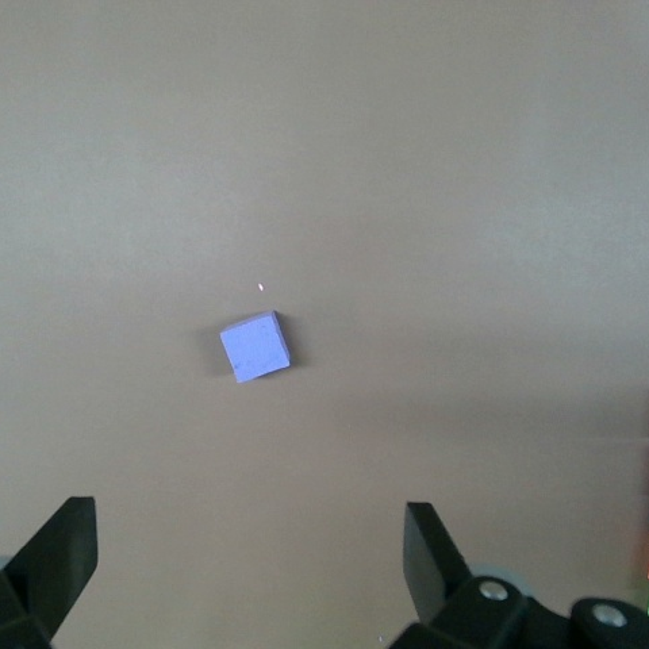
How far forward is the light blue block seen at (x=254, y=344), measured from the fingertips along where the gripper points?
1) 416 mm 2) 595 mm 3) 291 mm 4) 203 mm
1
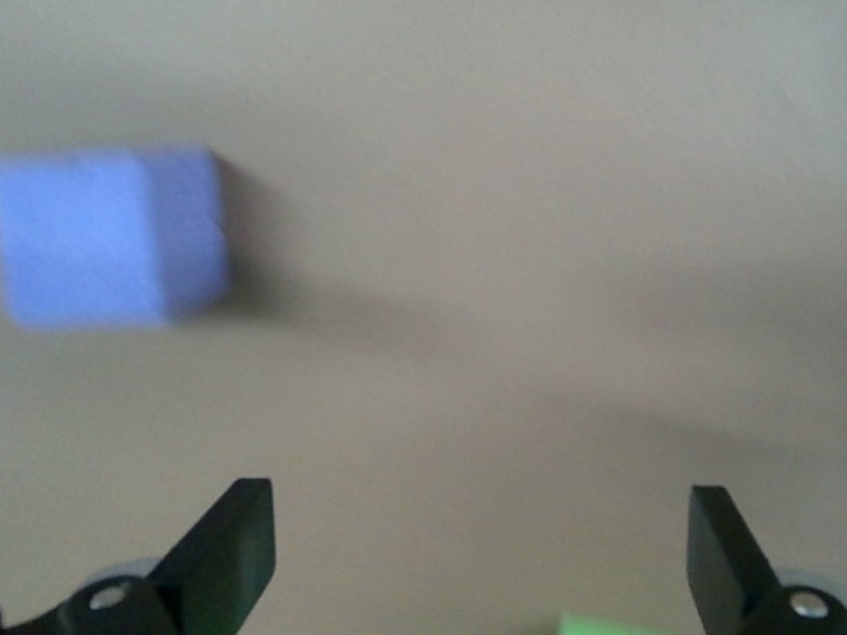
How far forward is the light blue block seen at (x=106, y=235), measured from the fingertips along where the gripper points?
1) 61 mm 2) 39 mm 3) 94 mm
3
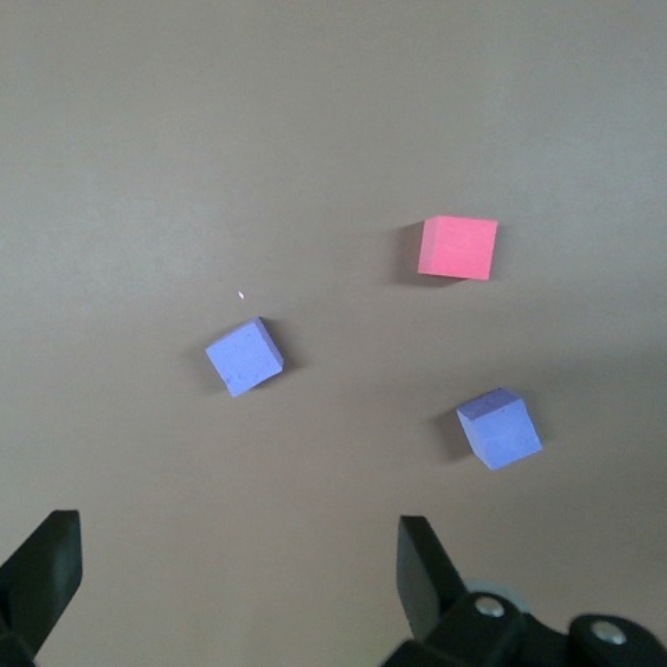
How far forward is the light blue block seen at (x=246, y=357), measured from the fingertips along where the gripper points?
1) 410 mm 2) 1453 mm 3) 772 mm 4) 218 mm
1
